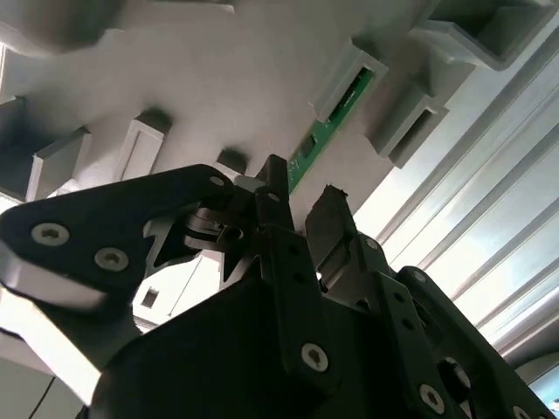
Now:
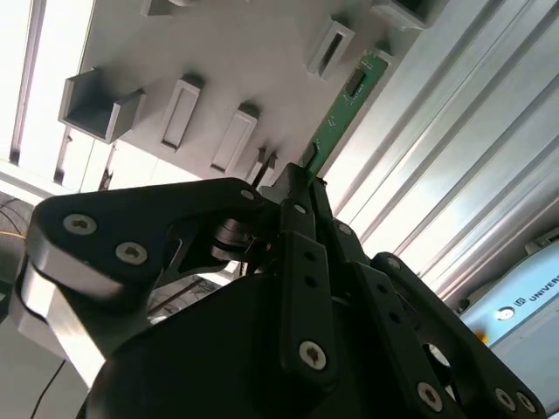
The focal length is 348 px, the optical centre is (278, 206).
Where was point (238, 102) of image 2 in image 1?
[218, 148]
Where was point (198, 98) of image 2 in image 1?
[163, 143]
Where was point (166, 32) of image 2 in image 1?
[117, 52]
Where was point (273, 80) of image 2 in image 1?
[267, 122]
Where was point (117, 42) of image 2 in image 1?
[47, 62]
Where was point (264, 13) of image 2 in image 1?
[256, 31]
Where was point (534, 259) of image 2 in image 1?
out of view
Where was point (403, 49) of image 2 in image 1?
[448, 90]
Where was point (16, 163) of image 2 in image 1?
out of view
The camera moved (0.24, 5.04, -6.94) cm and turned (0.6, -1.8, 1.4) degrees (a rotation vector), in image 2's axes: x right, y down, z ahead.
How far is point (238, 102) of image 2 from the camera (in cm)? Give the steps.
Same point in image 1: (218, 148)
Lens distortion: small
Corrected for the turn = (218, 148) rotated by (-0.6, 1.8, -1.4) degrees = (228, 153)
Parallax in y = 153 - 102 = 51 px
Pixels from centre = 153 - 206 = -53 px
Depth = (focal length * move down - pixels from centre * move ahead) / parallax = (348 * 5.04 - (-53) * (-6.94)) / 51 = (1753.92 - 367.82) / 51 = 1386.1 / 51 = 27.2 cm
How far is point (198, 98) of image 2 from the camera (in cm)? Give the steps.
Same point in image 1: (163, 143)
Lens distortion: small
Corrected for the turn = (163, 143) rotated by (-0.6, 1.8, -1.4) degrees = (174, 150)
Parallax in y = 150 - 98 = 52 px
Pixels from centre = 150 - 206 = -56 px
Depth = (focal length * move down - pixels from centre * move ahead) / parallax = (348 * 5.04 - (-56) * (-6.94)) / 52 = (1753.92 - 388.64) / 52 = 1365.28 / 52 = 26.3 cm
